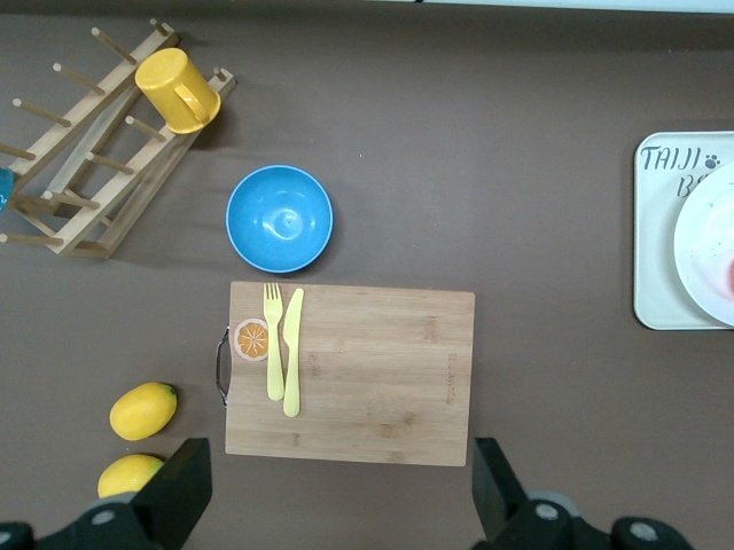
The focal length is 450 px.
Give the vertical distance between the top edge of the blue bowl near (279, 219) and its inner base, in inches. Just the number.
1.4

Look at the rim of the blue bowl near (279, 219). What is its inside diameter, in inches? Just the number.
4.8

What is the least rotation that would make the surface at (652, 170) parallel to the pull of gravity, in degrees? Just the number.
89

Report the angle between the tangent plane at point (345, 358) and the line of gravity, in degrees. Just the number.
89

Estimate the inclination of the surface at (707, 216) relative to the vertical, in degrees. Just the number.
90

